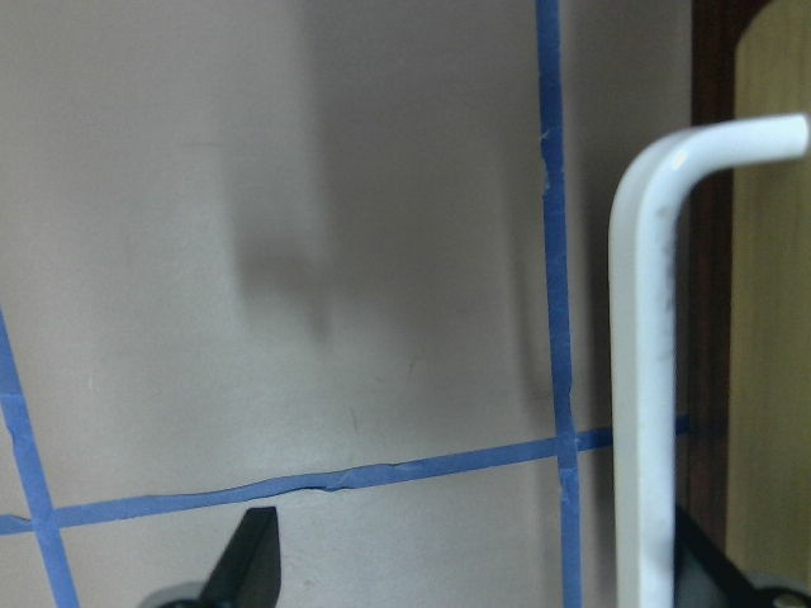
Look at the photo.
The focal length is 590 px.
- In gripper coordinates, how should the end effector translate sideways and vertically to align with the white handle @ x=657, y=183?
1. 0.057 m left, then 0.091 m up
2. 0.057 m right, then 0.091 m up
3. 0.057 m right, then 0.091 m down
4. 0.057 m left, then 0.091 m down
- 2
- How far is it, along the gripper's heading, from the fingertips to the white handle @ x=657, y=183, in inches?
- 0.6 in
